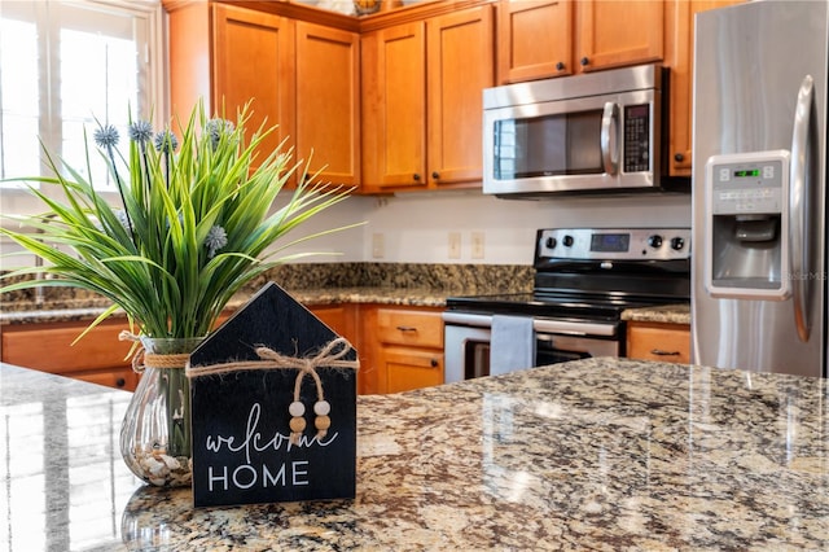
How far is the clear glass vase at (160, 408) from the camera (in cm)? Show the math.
Edge pixels: (161, 338), (151, 485)
Physical size ≈ 14.1 cm
Size in pixels = √((161 - 151)² + (485 - 338)²) = 147 px
Focal length ≈ 840 px
Depth = focal length × physical size / size in pixels = 840 × 14.1 / 147 = 80.6 cm
